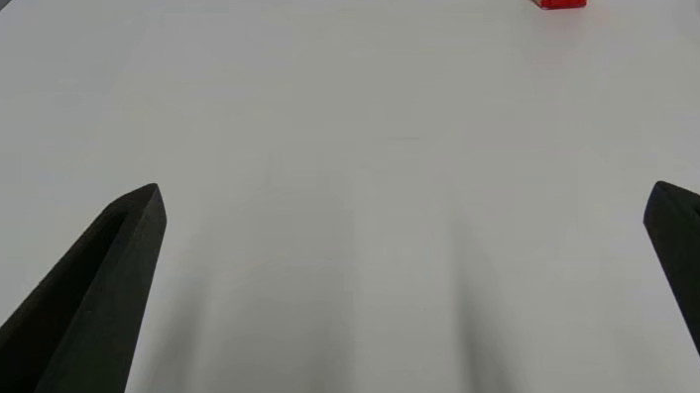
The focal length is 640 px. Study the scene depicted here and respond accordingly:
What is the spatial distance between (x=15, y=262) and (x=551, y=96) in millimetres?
284

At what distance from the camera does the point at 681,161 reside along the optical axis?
31.6 cm

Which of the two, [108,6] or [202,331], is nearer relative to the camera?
[202,331]

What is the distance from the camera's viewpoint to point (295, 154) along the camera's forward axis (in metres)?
0.319

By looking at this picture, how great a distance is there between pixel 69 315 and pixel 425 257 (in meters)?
0.186

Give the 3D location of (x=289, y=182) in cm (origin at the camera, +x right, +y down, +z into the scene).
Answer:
(-2.8, -0.6, 30.1)

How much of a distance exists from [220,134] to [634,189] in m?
0.205

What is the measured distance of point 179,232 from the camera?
0.900 ft

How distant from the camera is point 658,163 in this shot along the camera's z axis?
1.032ft

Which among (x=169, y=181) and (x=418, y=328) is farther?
(x=169, y=181)

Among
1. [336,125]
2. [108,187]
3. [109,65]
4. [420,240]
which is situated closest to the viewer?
[420,240]

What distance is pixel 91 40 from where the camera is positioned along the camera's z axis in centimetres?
41.7

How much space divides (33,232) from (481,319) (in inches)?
7.50

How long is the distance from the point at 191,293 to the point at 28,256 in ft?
0.241

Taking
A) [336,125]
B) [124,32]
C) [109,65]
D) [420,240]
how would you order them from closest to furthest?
[420,240]
[336,125]
[109,65]
[124,32]

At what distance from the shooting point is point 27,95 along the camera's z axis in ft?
1.190

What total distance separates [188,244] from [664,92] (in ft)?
0.926

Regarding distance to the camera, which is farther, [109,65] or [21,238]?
[109,65]

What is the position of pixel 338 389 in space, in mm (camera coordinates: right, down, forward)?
(-4, 65, 213)

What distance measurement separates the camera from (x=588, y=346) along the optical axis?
0.742 ft

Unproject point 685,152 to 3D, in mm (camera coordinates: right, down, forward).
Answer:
(171, -22, 323)

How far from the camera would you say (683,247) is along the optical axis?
11.2cm

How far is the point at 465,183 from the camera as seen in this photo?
30.2cm
